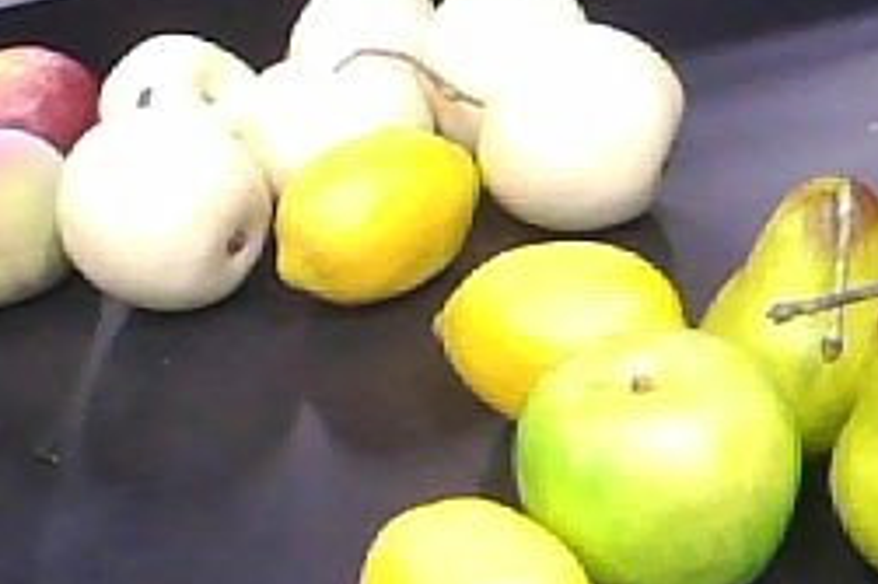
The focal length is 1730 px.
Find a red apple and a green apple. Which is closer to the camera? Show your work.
Red apple: pixel (22, 85), depth ≈ 80.2 cm
Green apple: pixel (662, 459), depth ≈ 45.8 cm
Comparison: 45.8 < 80.2
Closer: green apple
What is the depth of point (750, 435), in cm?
46.2
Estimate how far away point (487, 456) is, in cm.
58.8
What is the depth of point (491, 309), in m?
0.569
